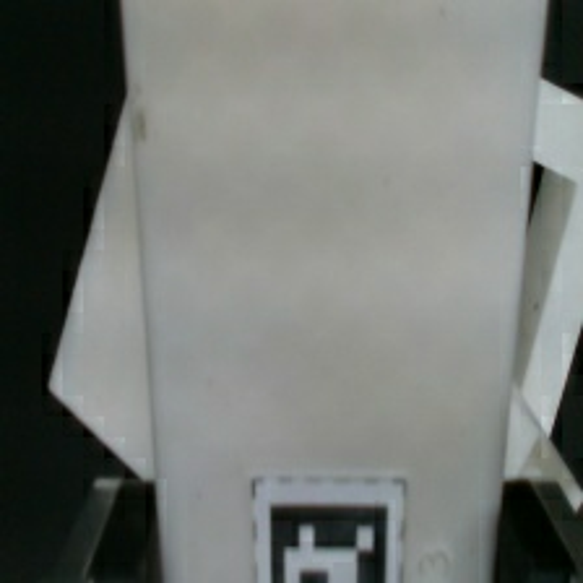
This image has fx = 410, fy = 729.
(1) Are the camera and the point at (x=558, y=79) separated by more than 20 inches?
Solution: No
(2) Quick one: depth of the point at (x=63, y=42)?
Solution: About 8.6 inches
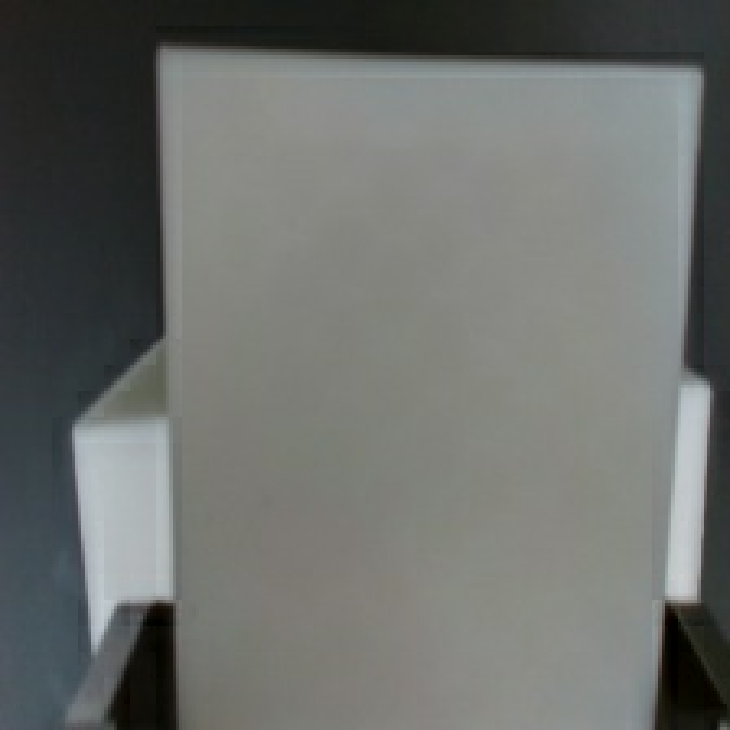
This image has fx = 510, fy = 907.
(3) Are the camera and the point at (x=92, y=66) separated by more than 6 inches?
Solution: Yes
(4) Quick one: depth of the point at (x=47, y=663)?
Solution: About 9.6 inches
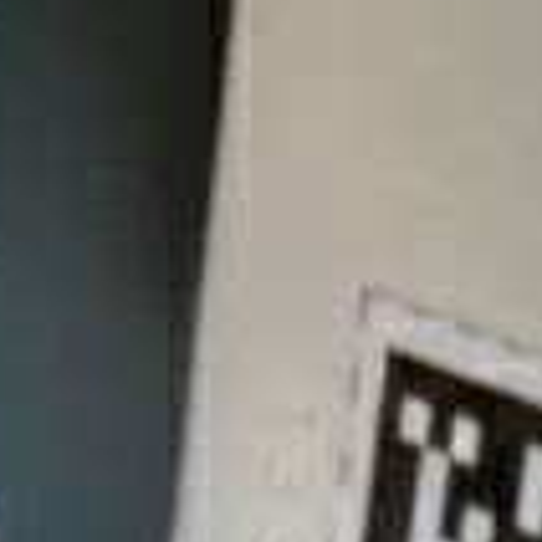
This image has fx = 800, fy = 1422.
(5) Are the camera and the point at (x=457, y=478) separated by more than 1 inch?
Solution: Yes
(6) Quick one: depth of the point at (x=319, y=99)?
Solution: About 3.1 inches
